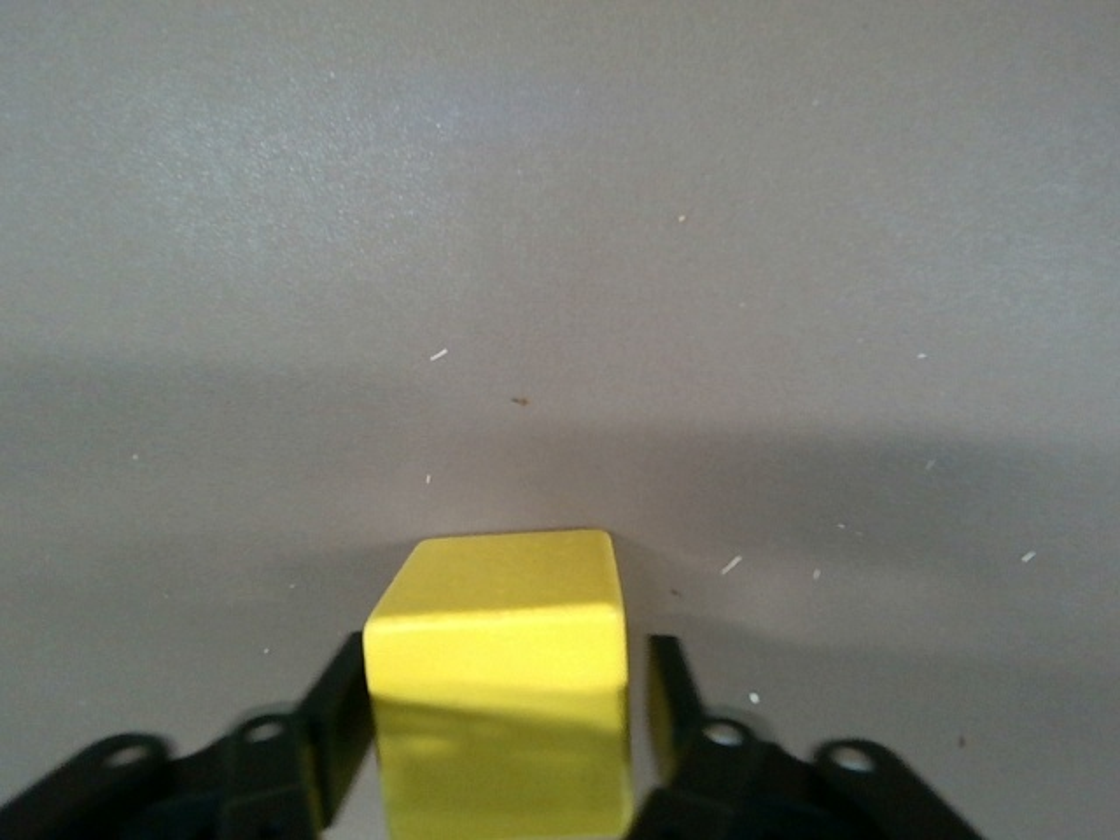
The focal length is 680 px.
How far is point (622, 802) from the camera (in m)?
0.129
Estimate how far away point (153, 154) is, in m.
0.163
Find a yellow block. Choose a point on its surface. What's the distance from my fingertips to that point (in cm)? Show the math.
Where the fingertips would meet: pixel (519, 669), depth ~ 16.4 cm
Yellow block: pixel (496, 637), depth ~ 12.6 cm
Forward = object depth - fingertip depth = 12.6 - 16.4 = -3.8 cm
Right of the fingertips ~ -0.2 cm
Down from the fingertips ~ -2.0 cm
Straight-line distance = sqrt(forward**2 + right**2 + down**2) = sqrt((-3.8)**2 + (-0.2)**2 + (-2.0)**2) = 4.3 cm
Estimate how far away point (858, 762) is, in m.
0.103
